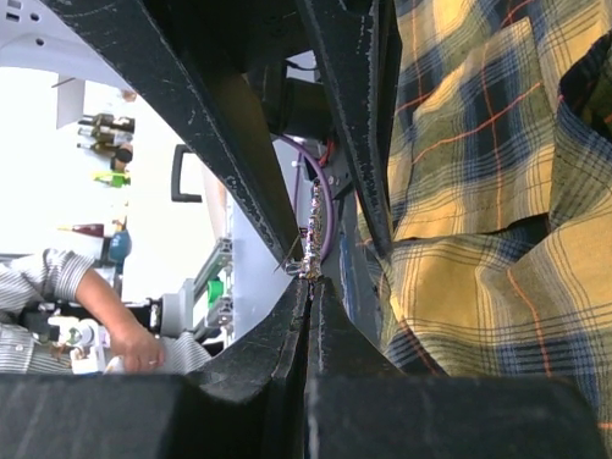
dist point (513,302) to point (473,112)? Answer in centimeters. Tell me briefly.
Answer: The straight-line distance between point (513,302) and point (473,112) is 14.1 centimeters.
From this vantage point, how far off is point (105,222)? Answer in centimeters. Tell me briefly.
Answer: Point (105,222) appears at a camera distance of 259.2 centimeters.
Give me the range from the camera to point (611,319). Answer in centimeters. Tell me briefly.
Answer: Point (611,319) lies at roughly 19.2 centimeters from the camera.
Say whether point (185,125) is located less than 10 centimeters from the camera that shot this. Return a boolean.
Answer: false
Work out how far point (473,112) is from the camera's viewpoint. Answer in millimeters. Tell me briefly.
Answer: The estimated depth of point (473,112) from the camera is 320 millimeters.
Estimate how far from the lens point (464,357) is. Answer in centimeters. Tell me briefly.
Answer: The camera sees point (464,357) at a depth of 24.0 centimeters.
